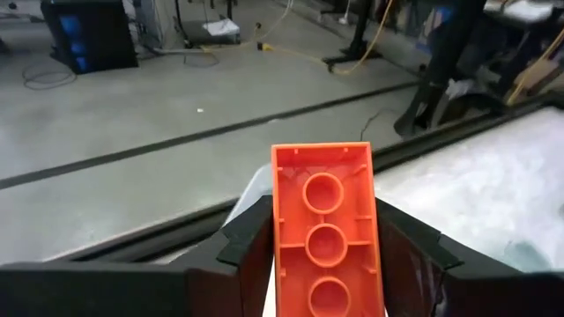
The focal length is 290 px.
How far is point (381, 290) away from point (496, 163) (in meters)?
0.35

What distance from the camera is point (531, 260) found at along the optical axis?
0.18m

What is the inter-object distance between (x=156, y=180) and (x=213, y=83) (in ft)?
3.69

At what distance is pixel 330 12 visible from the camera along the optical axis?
4.01 metres

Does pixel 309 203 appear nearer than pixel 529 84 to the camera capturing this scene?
Yes

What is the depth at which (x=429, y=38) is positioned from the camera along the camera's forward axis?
2.96 meters

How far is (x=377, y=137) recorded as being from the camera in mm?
1925

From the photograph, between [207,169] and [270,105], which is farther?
[270,105]

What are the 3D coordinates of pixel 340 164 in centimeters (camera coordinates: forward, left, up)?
(10.2, -2.0, -0.1)

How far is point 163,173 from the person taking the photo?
149.9cm

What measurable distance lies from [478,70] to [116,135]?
2610 millimetres

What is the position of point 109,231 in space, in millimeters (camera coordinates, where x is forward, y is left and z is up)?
(1219, 752, -297)

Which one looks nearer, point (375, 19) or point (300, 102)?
point (300, 102)

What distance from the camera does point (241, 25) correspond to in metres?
3.47

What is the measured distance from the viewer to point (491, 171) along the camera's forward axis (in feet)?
1.10

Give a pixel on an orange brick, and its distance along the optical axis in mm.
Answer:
(325, 224), 91 mm

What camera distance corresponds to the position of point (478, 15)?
4.721 ft

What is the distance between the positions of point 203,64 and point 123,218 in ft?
5.59
